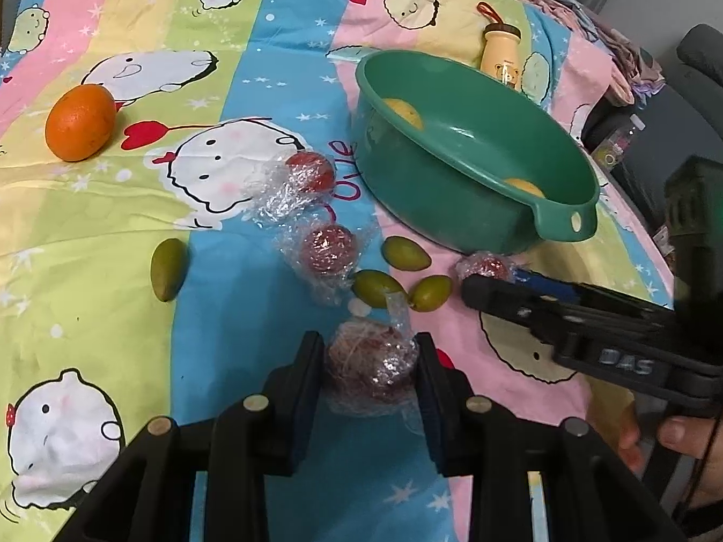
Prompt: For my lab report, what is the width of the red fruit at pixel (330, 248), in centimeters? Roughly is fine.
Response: 3 centimeters

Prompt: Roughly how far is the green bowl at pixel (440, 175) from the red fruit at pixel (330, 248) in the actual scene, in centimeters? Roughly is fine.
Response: 7 centimeters

